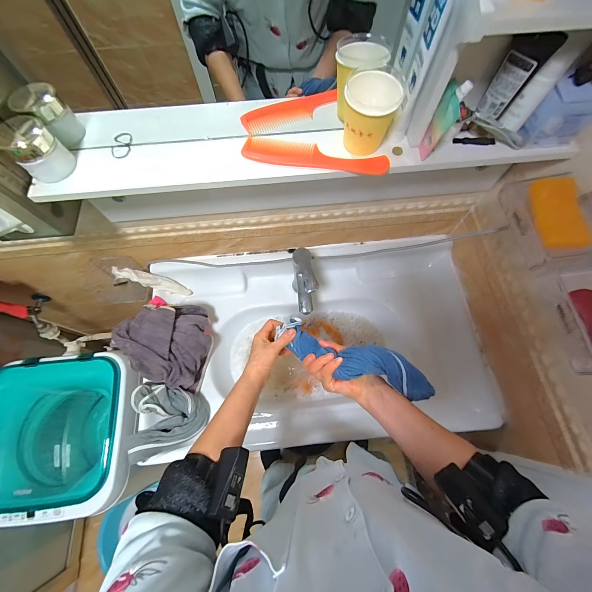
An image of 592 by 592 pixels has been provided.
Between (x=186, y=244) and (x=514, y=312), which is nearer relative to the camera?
(x=514, y=312)

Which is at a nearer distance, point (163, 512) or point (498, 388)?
point (163, 512)

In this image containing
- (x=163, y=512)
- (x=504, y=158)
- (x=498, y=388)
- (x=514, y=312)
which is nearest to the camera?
(x=163, y=512)

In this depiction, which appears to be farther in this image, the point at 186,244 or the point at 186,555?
the point at 186,244

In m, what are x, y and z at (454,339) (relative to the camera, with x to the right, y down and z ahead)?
(0.411, 0.113, 0.703)

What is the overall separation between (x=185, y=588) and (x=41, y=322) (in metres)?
0.970

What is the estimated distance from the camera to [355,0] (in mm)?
674

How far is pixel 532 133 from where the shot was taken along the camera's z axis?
38.2cm

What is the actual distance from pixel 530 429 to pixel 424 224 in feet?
1.627

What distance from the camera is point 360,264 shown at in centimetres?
78.4

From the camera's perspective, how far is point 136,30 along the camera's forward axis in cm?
154.4

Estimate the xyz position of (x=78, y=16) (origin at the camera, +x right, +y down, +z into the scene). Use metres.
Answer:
(-1.195, -1.536, 1.488)

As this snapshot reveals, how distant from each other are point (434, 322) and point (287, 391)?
439 millimetres

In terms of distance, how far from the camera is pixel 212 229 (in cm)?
62.4

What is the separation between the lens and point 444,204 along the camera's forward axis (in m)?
0.625

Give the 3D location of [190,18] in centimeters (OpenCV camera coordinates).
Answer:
(-25.6, -67.5, 66.0)

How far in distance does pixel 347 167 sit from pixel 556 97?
0.269 meters

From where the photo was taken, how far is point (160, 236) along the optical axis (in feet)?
2.071

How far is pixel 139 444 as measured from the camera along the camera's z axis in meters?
0.571

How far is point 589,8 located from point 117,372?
3.380 feet

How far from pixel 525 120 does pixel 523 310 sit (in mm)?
331

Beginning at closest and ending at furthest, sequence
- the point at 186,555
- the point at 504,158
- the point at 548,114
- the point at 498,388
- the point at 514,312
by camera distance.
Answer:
the point at 186,555 → the point at 548,114 → the point at 504,158 → the point at 514,312 → the point at 498,388

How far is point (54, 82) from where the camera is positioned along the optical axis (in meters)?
1.705
